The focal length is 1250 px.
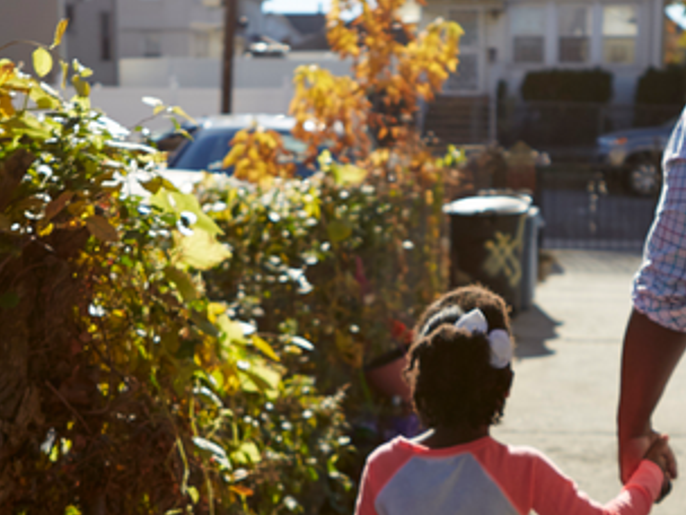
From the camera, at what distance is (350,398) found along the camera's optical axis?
16.7ft

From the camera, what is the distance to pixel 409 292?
695cm

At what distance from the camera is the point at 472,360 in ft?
8.21

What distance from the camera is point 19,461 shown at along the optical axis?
2.23 m

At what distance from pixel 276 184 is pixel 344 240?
62 centimetres

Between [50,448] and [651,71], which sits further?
[651,71]

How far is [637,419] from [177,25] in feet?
128

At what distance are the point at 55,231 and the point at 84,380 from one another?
29 centimetres

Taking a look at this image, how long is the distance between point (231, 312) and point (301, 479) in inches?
21.5

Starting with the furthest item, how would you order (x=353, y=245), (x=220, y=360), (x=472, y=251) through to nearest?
(x=472, y=251)
(x=353, y=245)
(x=220, y=360)

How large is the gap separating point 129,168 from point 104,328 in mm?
302

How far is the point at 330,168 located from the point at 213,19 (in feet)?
124

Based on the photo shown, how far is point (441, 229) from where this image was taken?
9.08m

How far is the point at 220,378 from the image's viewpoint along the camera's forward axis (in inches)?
108

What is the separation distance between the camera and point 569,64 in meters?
29.2

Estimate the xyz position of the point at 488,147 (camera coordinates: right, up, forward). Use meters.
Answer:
(1.99, 1.49, 16.96)

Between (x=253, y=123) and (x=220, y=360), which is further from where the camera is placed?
(x=253, y=123)

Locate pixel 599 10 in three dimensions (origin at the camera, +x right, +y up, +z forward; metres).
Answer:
(6.00, 5.81, 28.85)

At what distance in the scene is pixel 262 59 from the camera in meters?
35.9

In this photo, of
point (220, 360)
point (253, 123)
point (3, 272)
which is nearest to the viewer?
point (3, 272)

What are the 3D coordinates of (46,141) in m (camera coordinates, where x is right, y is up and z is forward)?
(-0.52, 0.21, 2.31)

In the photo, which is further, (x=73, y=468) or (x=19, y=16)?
(x=19, y=16)

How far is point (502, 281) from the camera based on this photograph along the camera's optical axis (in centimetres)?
1023
